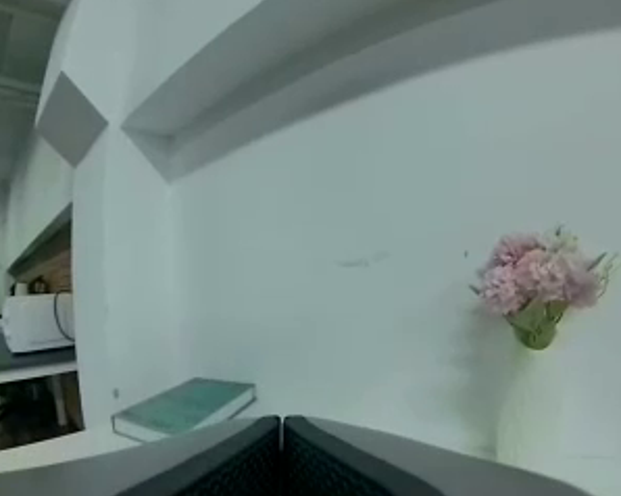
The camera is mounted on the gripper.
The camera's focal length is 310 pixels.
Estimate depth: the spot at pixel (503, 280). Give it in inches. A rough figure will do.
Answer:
10 inches
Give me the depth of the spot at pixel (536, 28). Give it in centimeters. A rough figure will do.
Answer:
35 centimeters
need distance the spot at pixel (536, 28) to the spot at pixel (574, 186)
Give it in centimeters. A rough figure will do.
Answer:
23 centimeters
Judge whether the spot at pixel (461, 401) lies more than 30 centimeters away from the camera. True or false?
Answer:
true
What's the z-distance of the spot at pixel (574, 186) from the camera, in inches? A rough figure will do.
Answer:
13 inches
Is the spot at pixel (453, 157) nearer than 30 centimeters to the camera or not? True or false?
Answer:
false
